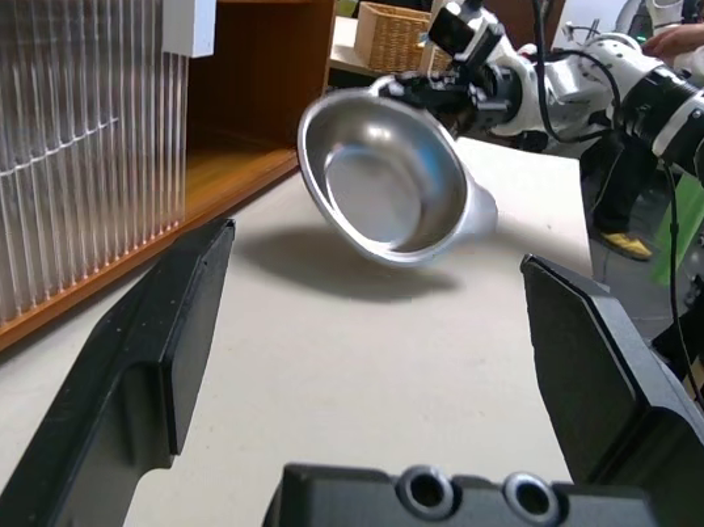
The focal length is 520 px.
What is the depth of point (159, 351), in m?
0.067
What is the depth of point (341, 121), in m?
0.384
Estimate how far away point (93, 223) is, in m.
0.253
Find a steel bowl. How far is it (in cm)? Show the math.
Location: (384, 173)
Endpoints: (331, 94), (439, 252)
Span in pixels = √((439 − 331)² + (252 − 94)²) = 191 px
True span ≈ 13.8 cm
Distance from the camera = focal length × true span / span in pixels = 520 × 13.8 / 191 = 37.6 cm
